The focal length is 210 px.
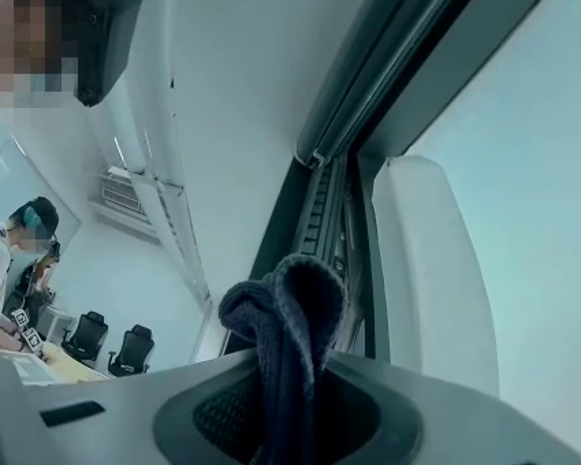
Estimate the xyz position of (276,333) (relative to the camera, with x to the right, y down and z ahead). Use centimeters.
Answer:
(-0.6, 4.1, 7.9)

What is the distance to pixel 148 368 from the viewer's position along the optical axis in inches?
95.15

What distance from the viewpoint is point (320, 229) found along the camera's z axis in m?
0.194

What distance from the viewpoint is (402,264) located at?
17.0 centimetres

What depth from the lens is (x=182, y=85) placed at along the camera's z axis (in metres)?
0.305

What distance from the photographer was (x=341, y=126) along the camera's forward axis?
0.605ft

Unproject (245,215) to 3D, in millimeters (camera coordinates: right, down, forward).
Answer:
(-131, -50, 595)

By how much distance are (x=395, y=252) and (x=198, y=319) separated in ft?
11.799

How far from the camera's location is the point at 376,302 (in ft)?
0.506

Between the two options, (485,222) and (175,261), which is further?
(175,261)

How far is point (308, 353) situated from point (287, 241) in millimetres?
139

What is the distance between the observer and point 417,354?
0.426 ft

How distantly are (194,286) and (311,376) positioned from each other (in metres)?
3.095

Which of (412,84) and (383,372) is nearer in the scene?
(383,372)

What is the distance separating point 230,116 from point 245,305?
1.205ft

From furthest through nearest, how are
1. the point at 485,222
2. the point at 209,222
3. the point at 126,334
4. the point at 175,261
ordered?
the point at 126,334 → the point at 175,261 → the point at 209,222 → the point at 485,222

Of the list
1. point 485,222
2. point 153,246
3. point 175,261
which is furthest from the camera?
point 153,246

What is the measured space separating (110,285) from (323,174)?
14.009 ft

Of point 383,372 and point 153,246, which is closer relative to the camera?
point 383,372

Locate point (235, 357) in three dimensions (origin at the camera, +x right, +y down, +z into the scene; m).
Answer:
(-0.026, 0.057, 0.084)

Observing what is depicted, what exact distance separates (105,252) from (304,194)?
14.774 ft

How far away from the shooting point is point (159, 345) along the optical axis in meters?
2.710

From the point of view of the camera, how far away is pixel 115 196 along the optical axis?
117.64 inches
